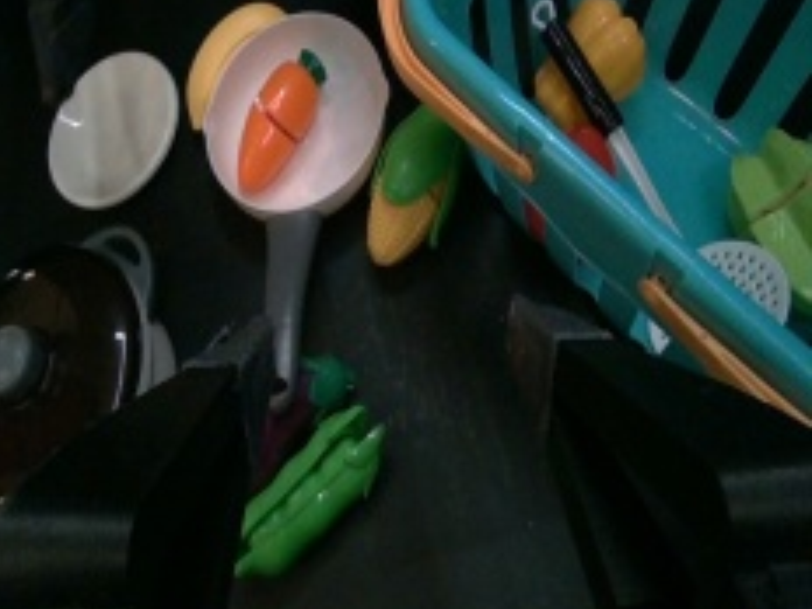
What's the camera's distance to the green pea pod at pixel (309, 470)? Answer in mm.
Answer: around 282 mm
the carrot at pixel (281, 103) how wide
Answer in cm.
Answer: around 3.2 cm
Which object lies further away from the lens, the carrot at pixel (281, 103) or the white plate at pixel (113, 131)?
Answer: the white plate
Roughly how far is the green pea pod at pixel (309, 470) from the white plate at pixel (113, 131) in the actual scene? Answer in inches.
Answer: around 10.0 in
